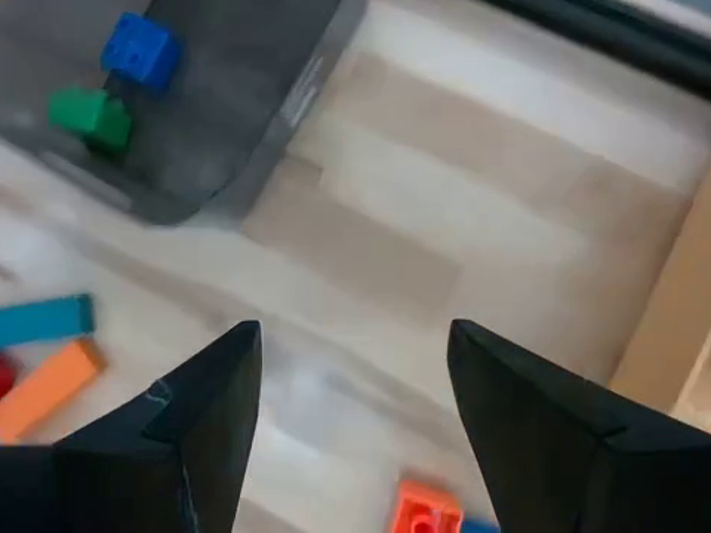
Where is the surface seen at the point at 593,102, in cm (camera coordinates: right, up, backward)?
(13.3, 9.2, -27.7)

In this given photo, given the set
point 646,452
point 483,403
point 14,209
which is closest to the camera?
point 646,452

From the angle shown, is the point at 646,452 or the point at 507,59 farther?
the point at 507,59

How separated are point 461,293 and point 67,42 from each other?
259mm

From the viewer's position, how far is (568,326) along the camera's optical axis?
0.27 meters

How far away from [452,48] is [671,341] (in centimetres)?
19.0

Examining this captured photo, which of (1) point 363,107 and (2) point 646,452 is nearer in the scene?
(2) point 646,452

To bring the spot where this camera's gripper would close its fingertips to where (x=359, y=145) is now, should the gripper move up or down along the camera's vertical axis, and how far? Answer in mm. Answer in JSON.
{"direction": "up", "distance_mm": 89}

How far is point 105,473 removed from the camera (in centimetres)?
4.0

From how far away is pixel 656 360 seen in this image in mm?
223

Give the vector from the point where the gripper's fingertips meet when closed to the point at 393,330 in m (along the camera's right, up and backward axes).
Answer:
(0.018, -0.018, -0.166)

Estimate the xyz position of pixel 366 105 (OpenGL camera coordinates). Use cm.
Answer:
(0.6, 9.4, -28.3)

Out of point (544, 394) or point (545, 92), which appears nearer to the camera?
point (544, 394)

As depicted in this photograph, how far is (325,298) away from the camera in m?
0.28

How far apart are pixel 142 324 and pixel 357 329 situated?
129mm

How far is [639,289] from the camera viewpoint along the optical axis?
0.889 feet

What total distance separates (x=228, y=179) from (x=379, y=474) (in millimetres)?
193

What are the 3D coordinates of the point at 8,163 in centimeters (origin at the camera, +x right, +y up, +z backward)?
(-22.3, 6.6, -29.1)

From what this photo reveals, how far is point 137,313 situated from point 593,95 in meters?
0.29

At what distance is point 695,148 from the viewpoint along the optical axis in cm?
27.4

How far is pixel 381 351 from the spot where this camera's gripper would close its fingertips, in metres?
0.17

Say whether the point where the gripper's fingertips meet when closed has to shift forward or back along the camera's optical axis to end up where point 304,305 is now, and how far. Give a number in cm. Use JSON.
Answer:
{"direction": "forward", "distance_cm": 16.8}

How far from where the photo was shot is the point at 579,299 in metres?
0.27

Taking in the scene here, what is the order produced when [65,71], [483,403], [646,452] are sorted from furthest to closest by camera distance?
[65,71]
[483,403]
[646,452]

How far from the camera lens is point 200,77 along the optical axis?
0.941 feet

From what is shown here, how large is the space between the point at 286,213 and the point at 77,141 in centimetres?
13.6

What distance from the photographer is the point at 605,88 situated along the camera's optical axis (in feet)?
0.91
